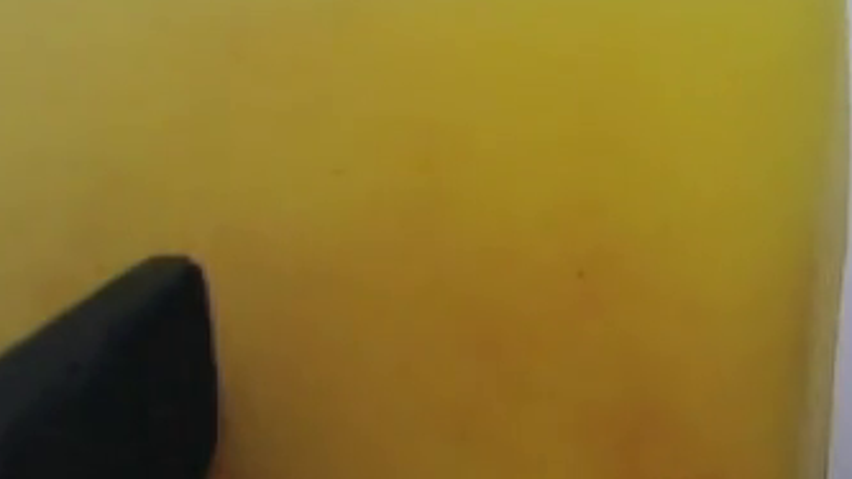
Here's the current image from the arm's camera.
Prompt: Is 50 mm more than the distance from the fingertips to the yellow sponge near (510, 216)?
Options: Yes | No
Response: Yes

